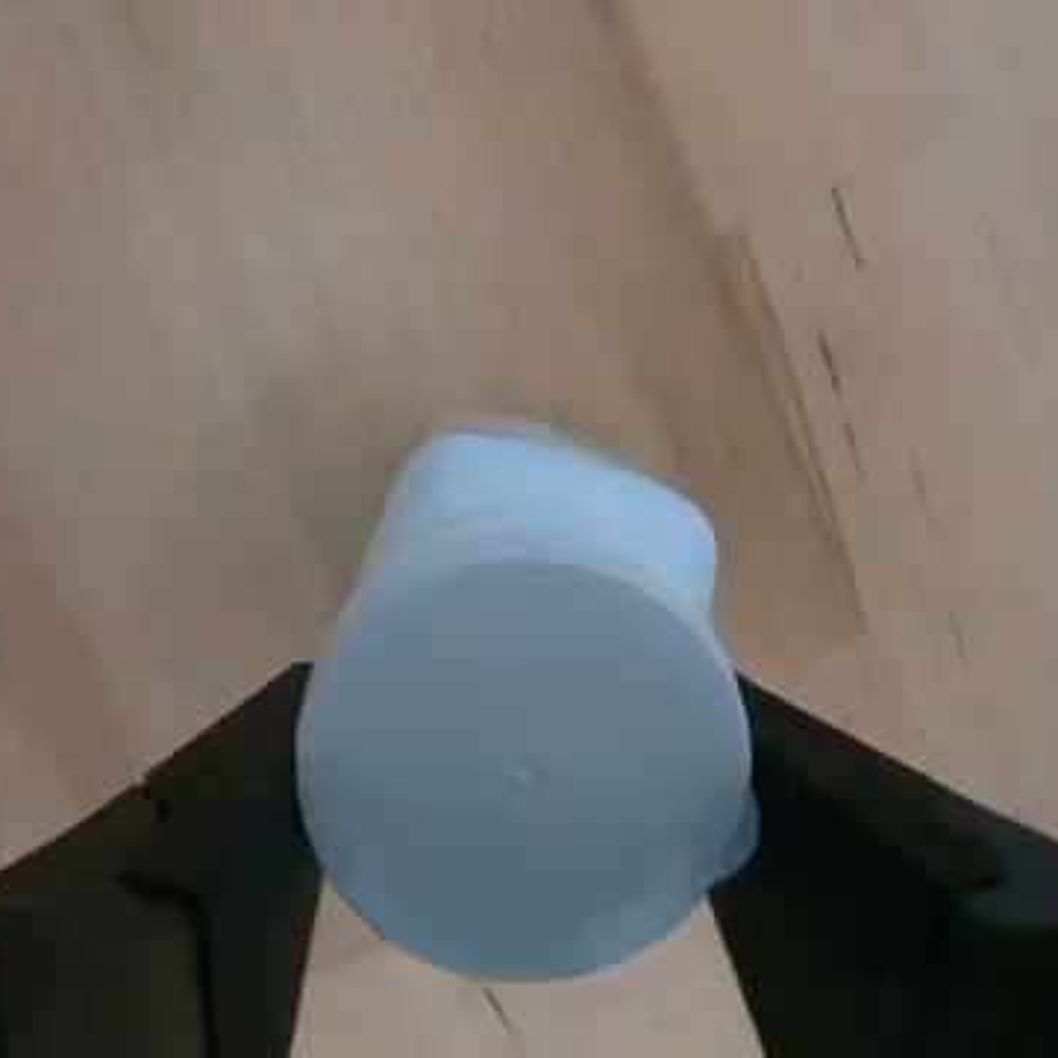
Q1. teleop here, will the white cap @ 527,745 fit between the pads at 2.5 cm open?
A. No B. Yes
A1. A. No

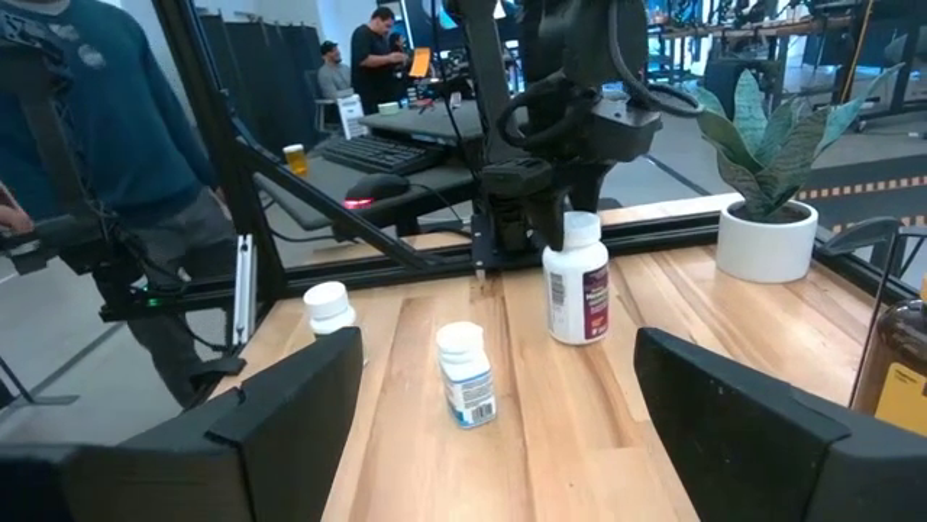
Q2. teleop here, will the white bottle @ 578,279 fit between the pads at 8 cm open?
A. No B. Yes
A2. B. Yes

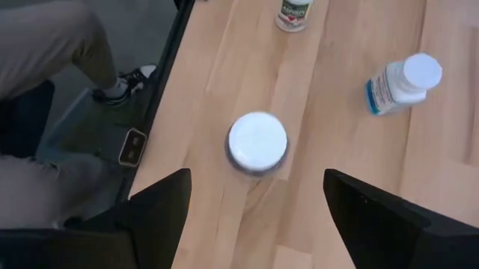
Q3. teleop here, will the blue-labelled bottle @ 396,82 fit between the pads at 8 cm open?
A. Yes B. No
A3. A. Yes

